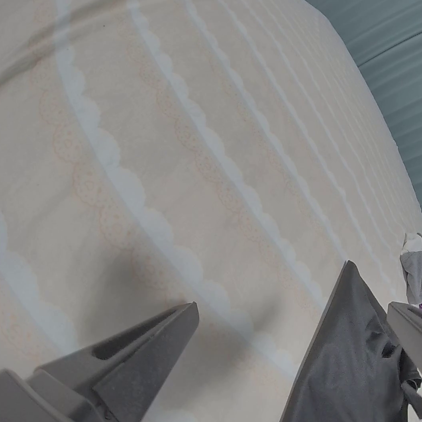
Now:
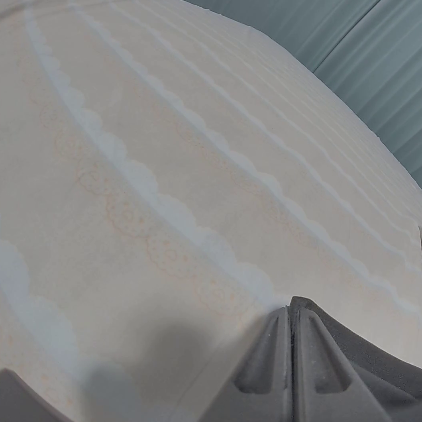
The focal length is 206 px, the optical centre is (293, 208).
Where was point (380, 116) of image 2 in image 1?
[403, 126]
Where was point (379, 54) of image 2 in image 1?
out of view
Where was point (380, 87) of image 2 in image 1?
[413, 101]
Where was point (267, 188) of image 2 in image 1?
[341, 196]
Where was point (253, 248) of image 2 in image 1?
[336, 227]
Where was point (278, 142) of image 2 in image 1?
[344, 163]
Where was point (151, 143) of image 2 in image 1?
[303, 165]
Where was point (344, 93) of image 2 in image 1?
[380, 94]
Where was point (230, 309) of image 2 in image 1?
[330, 251]
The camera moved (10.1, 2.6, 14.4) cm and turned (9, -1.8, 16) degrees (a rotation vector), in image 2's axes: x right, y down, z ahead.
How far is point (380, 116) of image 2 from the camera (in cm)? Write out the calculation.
Match in image 1: (403, 126)
Lens distortion: too large to triangulate
Depth ≈ 124.8 cm
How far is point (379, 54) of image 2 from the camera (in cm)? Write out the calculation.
Match in image 1: out of view, so can't triangulate
Depth ≈ 105.2 cm
